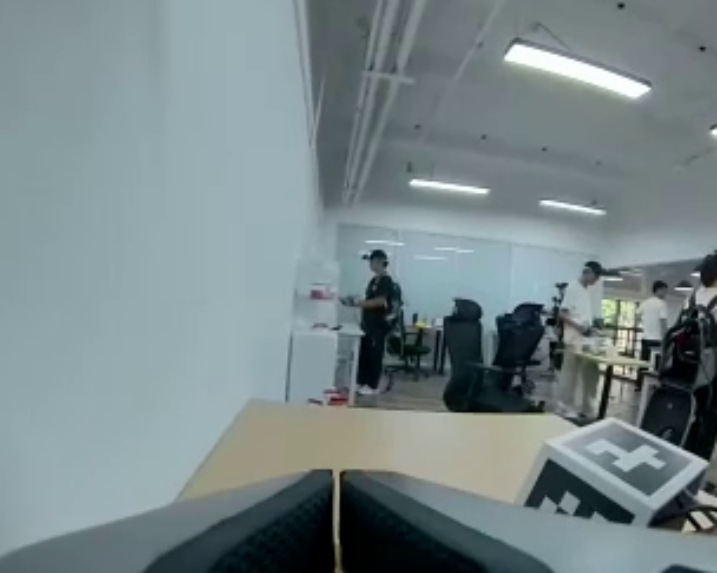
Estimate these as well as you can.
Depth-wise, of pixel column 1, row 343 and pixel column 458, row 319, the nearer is pixel column 1, row 343.
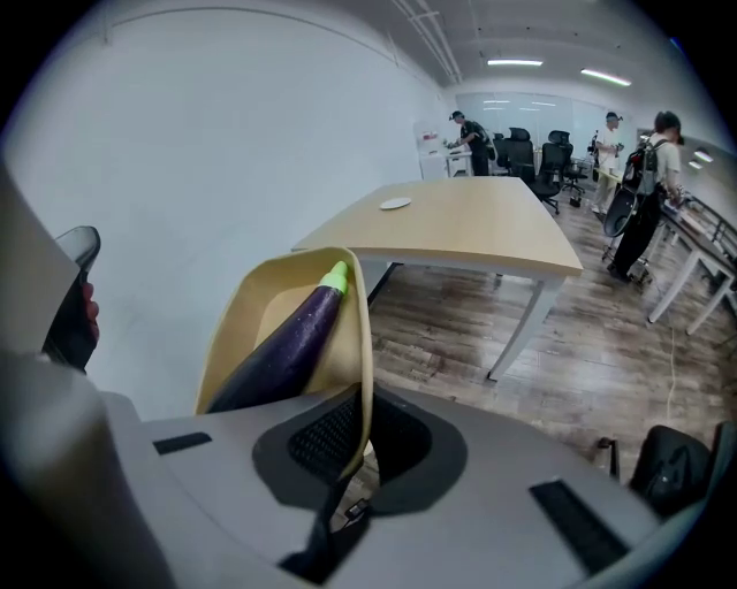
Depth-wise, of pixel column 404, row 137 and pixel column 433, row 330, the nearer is pixel column 433, row 330.
